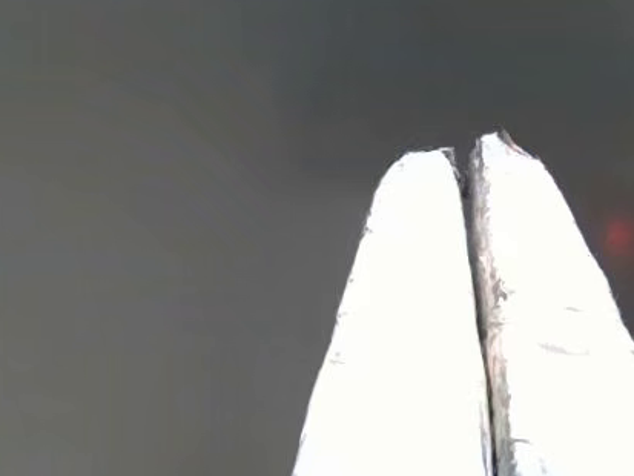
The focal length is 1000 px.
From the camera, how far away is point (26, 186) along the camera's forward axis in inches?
11.48

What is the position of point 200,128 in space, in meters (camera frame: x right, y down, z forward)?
(-0.032, -0.030, 0.278)

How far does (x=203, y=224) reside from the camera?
0.299m

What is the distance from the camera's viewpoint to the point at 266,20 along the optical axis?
0.843ft

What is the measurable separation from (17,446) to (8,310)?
68 millimetres

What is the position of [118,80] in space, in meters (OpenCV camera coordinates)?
(-0.053, -0.042, 0.269)

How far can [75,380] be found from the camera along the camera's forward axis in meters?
0.343

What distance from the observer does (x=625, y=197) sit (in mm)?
289

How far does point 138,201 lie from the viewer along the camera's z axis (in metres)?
0.295

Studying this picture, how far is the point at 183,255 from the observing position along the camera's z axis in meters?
0.307

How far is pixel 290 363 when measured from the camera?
337mm

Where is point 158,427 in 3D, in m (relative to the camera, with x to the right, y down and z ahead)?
(-0.056, 0.068, 0.359)

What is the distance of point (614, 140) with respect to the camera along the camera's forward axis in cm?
27.6
